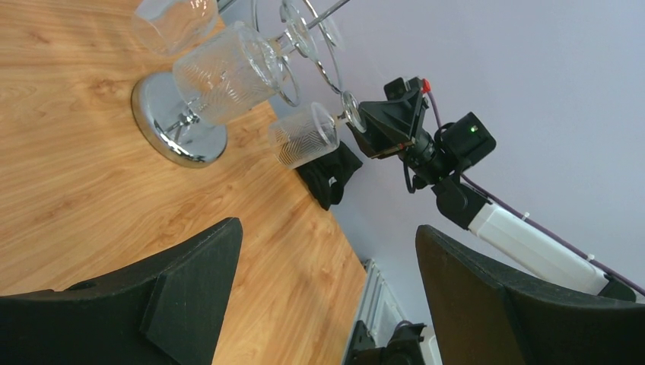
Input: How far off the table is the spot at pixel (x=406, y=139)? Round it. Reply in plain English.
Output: It's 11 inches up.
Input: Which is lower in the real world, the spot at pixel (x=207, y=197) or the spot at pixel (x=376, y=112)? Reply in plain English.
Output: The spot at pixel (x=207, y=197) is lower.
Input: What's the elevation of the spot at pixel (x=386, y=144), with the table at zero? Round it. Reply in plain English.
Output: Its height is 9 inches.
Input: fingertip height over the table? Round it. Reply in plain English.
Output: I'd estimate 11 inches.
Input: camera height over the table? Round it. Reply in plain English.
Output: It's 13 inches up.
